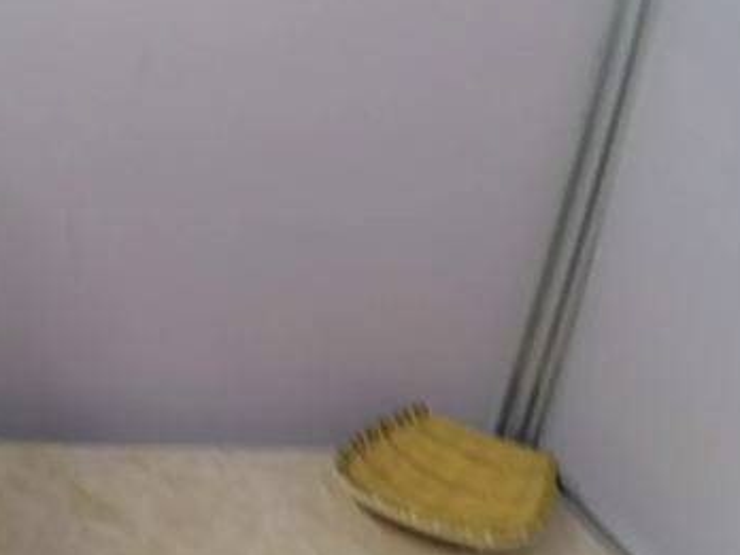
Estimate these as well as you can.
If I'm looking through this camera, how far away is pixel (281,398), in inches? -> ~37.4 in
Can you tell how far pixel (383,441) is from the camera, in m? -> ~0.903 m
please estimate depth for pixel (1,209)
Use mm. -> ~783 mm
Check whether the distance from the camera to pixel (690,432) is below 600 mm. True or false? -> False
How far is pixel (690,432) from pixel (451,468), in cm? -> ~19.8 cm
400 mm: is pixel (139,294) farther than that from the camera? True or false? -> True
